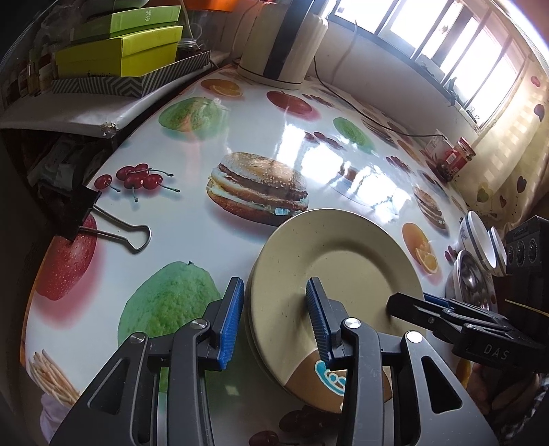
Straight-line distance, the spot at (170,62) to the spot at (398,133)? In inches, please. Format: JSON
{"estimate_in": 23.1}

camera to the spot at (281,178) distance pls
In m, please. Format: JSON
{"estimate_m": 0.205}

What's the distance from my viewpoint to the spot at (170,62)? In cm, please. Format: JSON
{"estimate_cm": 27.3}

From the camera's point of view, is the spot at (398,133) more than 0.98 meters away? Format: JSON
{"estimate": false}

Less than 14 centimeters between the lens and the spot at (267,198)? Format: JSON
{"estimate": false}

